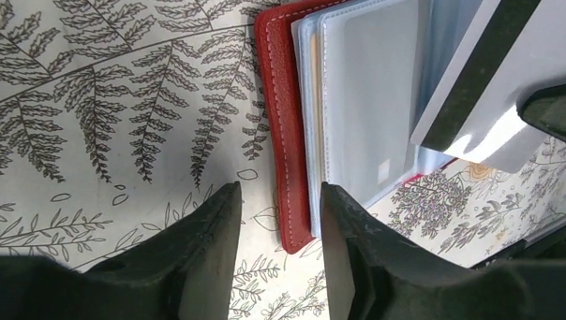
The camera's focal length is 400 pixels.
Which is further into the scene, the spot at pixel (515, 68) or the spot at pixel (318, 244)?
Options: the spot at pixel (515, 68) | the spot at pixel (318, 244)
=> the spot at pixel (318, 244)
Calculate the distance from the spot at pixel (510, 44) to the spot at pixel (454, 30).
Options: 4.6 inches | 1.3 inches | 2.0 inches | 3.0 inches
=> 1.3 inches
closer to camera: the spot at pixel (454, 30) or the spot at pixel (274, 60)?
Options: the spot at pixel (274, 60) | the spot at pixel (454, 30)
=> the spot at pixel (274, 60)
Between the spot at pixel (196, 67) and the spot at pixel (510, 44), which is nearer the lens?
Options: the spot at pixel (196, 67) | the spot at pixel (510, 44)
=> the spot at pixel (196, 67)
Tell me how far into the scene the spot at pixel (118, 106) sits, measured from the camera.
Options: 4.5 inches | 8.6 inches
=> 4.5 inches
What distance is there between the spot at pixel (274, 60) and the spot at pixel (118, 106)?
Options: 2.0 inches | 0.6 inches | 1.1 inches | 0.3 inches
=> 2.0 inches
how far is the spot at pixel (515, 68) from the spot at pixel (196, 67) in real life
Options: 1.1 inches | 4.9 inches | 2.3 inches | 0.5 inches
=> 4.9 inches
